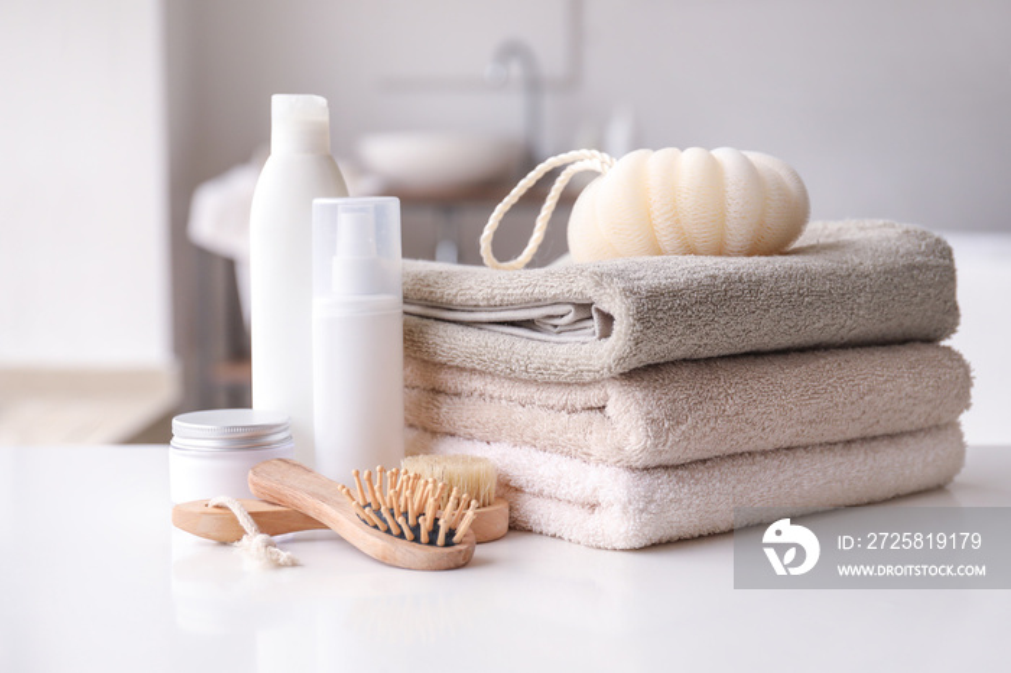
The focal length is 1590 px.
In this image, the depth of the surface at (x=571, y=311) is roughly 78.2cm.
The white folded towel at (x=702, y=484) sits 80.0cm from the camera.
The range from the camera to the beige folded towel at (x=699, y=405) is 78.5cm.
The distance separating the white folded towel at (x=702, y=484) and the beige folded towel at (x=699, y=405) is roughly 4.3cm.
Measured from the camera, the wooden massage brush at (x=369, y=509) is 76.3cm away.
